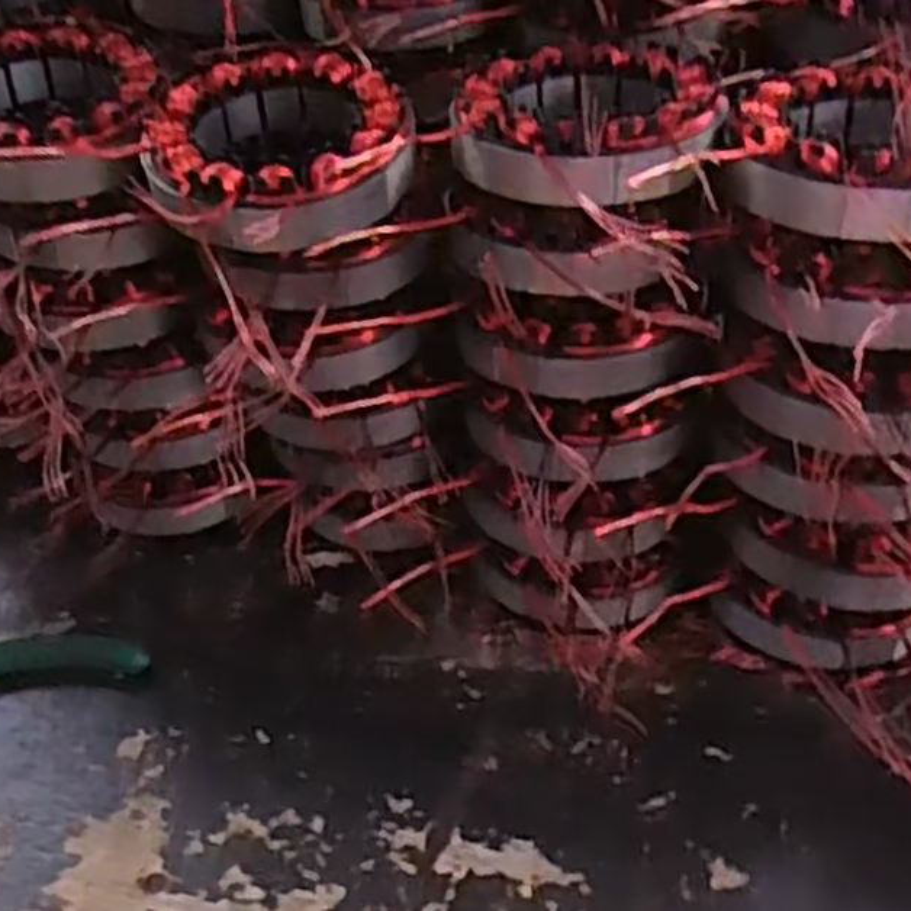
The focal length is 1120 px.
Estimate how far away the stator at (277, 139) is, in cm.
36.6
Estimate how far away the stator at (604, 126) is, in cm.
36.3
